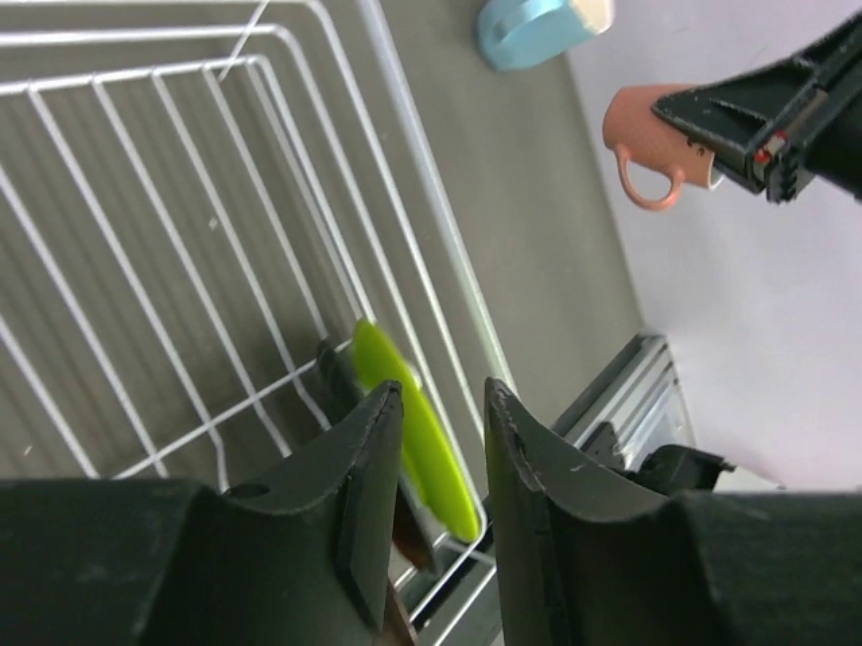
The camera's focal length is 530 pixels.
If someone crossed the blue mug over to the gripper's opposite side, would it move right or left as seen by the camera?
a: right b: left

b: left

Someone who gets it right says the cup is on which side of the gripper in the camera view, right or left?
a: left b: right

b: right

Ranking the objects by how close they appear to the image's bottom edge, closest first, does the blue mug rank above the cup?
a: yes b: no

b: no

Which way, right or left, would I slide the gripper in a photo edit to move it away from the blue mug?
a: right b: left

b: left

